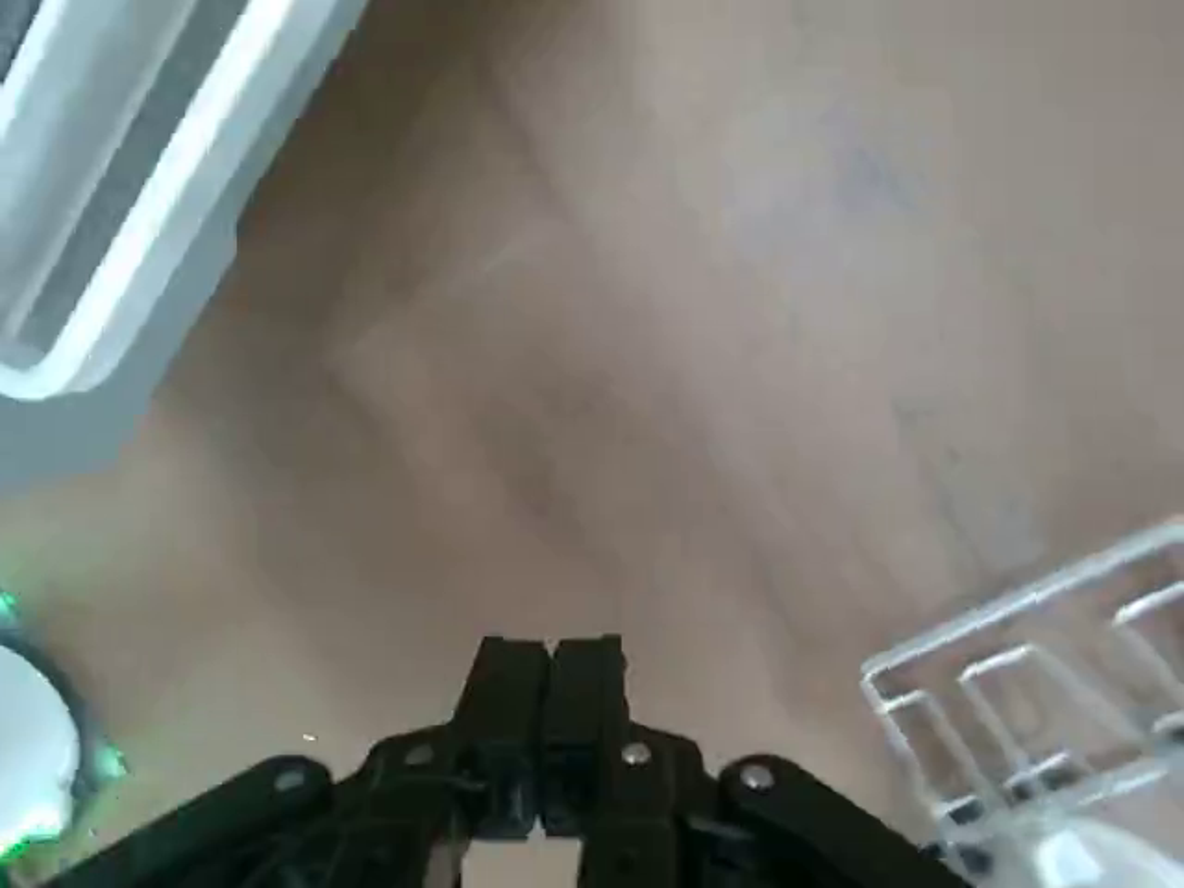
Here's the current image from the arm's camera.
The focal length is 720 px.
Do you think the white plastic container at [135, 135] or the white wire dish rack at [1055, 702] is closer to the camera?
The white plastic container
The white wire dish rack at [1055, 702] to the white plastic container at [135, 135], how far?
19.7 inches
